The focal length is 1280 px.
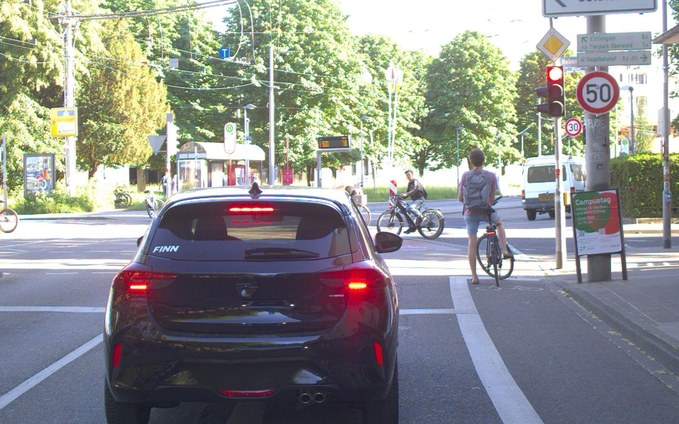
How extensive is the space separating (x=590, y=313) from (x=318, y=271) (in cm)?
789

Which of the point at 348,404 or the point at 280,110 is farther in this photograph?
the point at 280,110

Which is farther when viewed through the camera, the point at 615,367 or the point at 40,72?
the point at 40,72

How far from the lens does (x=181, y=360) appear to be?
6997mm

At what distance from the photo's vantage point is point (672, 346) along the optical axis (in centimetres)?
1068

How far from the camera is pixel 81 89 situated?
55.6m

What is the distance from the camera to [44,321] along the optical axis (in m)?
13.2

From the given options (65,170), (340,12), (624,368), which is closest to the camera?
(624,368)

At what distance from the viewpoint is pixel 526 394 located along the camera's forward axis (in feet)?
29.4

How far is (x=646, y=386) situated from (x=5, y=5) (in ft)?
172

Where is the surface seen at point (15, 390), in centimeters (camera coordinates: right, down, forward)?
(-231, 126, 915)

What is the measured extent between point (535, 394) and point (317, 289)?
2.66 metres

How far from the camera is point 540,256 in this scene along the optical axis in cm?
2382

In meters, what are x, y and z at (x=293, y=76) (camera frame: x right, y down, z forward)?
(-2.73, -7.97, 75.60)

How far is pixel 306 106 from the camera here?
256ft

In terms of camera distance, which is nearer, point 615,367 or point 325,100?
point 615,367

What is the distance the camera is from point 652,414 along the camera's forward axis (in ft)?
27.1

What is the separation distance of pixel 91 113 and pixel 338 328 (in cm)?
4916

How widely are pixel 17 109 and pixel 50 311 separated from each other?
166 ft

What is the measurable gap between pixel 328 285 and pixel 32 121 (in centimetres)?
5447

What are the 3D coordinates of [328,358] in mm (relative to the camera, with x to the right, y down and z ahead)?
(-61, 791, 6975)

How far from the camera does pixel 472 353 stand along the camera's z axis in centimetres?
1099

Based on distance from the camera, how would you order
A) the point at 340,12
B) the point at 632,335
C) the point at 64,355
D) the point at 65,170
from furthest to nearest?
the point at 340,12, the point at 65,170, the point at 632,335, the point at 64,355
